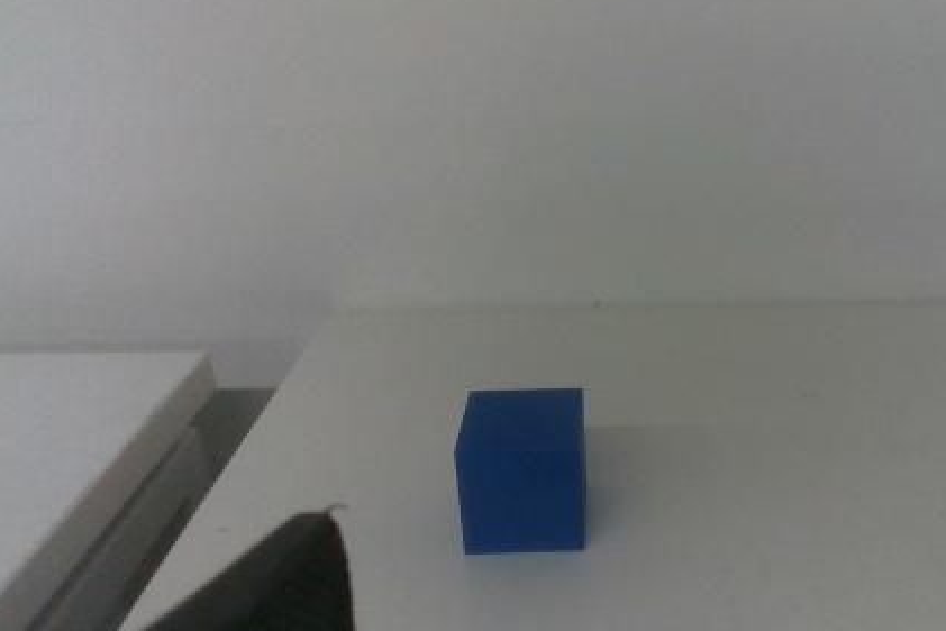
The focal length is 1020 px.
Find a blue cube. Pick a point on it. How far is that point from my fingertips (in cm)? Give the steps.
Where the fingertips would meet: pixel (660, 581), depth ~ 11.9 cm
Blue cube: pixel (520, 439), depth ~ 41.2 cm
Ahead = object depth - fingertip depth = 41.2 - 11.9 = 29.3 cm
Right of the fingertips ~ -4.7 cm
Down from the fingertips ~ 1.8 cm
Straight-line distance = sqrt(ahead**2 + right**2 + down**2) = sqrt(29.3**2 + (-4.7)**2 + 1.8**2) = 29.7 cm
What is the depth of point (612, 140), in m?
0.602
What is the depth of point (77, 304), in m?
0.652
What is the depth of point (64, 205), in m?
0.624
